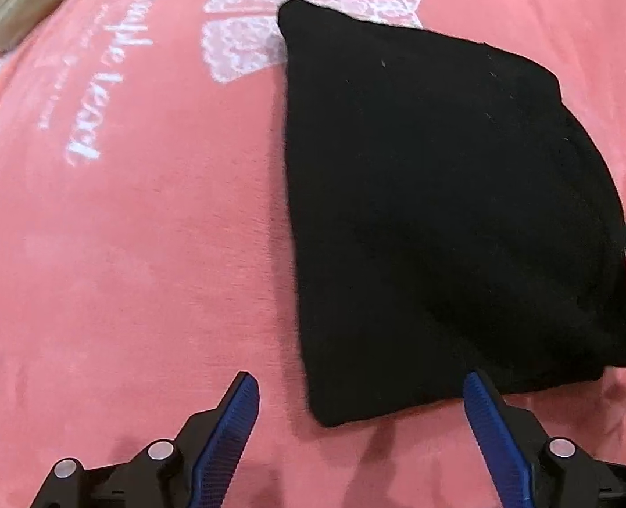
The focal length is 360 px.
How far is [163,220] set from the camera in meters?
0.181

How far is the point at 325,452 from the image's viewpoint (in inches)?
6.01

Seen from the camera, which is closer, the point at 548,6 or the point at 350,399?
the point at 350,399

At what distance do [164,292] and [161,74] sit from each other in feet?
0.533

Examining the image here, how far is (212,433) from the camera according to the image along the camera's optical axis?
0.271 ft

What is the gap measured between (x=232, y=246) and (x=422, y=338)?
0.342ft

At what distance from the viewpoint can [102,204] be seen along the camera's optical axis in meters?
0.183

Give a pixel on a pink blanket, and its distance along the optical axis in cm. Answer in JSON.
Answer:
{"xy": [100, 274], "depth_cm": 16.8}

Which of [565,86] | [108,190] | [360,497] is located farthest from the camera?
[565,86]

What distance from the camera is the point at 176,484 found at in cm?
6.5

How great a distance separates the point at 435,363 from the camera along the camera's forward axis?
0.163m

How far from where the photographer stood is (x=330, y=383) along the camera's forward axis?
154 millimetres

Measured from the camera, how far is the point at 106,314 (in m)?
0.161

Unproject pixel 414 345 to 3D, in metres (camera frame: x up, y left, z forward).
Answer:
(-0.044, -0.048, 0.163)

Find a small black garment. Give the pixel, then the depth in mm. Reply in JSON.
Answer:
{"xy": [449, 222], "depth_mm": 167}

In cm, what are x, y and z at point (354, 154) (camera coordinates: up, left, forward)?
(5.2, -2.0, 18.1)

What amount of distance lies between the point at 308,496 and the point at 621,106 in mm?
566

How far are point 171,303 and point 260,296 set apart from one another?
0.045 metres

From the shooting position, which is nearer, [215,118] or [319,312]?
[319,312]
